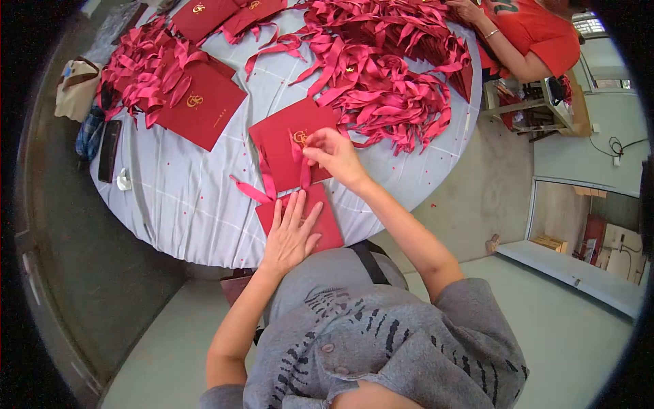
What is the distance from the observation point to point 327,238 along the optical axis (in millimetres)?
428

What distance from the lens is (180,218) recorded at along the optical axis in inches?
14.17

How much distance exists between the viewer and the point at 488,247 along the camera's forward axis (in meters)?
1.646

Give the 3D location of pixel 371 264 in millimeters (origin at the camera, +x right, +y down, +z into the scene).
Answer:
(64, 103, 369)

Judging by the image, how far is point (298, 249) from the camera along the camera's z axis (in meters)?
0.393

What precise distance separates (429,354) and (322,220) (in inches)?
12.50

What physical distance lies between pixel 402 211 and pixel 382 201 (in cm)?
3.9

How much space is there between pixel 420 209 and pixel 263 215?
1.222 metres

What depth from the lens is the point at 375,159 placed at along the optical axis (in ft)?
1.399

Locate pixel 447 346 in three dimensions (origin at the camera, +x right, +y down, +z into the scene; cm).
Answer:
(11.6, 14.5, 16.1)

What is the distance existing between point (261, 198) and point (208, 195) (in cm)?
11.5

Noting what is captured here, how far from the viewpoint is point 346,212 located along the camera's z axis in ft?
1.423

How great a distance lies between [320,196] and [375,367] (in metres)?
0.314

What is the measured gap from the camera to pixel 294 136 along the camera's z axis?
0.366 metres

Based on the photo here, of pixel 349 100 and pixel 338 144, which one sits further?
pixel 349 100

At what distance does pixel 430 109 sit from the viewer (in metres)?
0.429

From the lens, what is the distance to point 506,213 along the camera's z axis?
1.561 meters

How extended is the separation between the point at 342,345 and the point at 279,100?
418 mm

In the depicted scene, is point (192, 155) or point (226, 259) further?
point (226, 259)

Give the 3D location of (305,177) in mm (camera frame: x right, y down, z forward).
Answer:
(-56, -57, 390)

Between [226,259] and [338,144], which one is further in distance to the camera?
[226,259]
